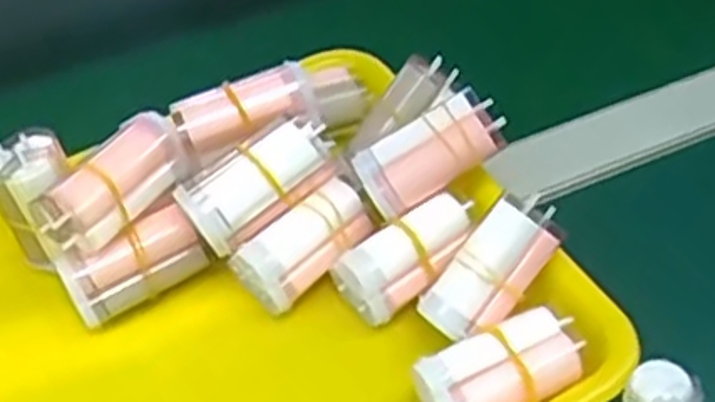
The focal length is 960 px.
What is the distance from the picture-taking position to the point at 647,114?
745 millimetres

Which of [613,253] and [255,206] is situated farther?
[613,253]

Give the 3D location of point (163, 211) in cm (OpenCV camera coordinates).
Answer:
(-9.0, 0.5, 45.1)

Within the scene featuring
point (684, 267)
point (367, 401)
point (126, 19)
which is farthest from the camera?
point (126, 19)

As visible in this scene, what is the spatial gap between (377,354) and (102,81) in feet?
4.103

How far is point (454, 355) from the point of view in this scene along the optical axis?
38.2cm

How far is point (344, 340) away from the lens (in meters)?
0.440

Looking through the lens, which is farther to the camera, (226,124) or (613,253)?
(613,253)

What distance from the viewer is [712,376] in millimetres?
763

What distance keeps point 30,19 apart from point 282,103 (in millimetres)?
1229

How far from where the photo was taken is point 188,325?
46.5 cm

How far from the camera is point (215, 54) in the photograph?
1.437 meters

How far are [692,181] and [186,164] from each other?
0.357m

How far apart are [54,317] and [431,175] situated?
0.198 metres

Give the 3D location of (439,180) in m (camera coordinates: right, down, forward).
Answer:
(0.037, -0.009, 0.434)

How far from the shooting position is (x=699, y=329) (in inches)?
29.08

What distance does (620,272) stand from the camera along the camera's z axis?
0.747 meters

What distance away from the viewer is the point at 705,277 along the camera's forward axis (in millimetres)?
696

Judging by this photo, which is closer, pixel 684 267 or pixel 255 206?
pixel 255 206

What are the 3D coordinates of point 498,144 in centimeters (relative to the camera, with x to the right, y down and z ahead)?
(6.5, -2.6, 44.1)

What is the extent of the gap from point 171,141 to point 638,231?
401mm

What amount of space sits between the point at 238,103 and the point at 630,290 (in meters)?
0.427

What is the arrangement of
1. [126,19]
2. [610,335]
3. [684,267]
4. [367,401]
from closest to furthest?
[610,335], [367,401], [684,267], [126,19]
